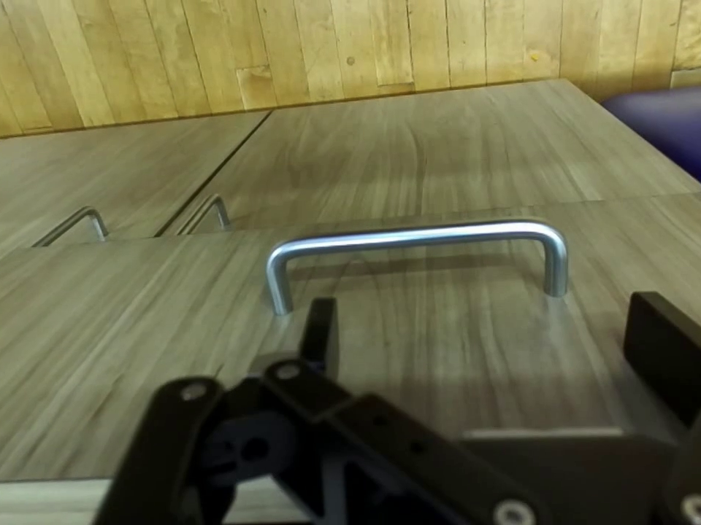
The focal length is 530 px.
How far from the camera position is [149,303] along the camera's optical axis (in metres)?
0.226

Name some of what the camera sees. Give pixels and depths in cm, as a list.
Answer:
- ajar drawer (435, 351): 17.3 cm
- metal handle (413, 237): 18.6 cm

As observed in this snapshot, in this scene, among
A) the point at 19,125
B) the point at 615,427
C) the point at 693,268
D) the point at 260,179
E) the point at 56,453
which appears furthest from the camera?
the point at 19,125

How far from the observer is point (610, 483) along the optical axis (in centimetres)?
8.1

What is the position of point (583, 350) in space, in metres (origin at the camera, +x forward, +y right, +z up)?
(0.164, 0.073, -0.028)

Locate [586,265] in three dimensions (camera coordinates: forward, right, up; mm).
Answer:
(205, 93, -1)

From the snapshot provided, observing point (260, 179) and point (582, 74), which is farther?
point (582, 74)

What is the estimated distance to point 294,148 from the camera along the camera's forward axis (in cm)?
62.2

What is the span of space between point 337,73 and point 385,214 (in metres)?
0.523

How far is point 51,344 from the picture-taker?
209mm

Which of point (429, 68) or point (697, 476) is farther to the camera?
point (429, 68)

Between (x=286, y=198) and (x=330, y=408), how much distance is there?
1.307ft

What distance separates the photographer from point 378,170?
51.8 cm

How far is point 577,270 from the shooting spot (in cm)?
20.3

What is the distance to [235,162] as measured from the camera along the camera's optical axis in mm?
599

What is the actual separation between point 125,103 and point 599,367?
945mm

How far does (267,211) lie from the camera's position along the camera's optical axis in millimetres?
461

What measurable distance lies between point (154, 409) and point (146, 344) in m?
0.105
